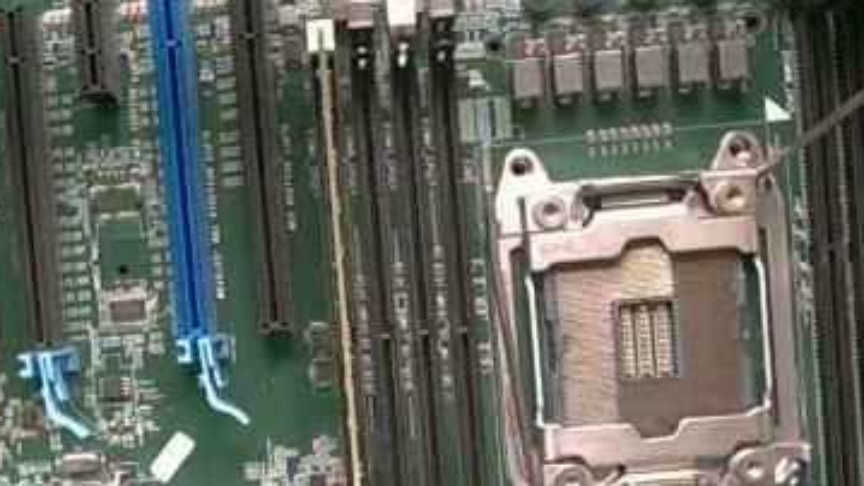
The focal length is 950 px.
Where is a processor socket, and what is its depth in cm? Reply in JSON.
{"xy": [646, 376], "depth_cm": 24.5}
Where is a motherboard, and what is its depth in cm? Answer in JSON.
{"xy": [379, 285], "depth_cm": 24.8}
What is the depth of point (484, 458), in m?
0.247
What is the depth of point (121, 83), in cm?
25.2
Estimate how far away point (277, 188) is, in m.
0.247
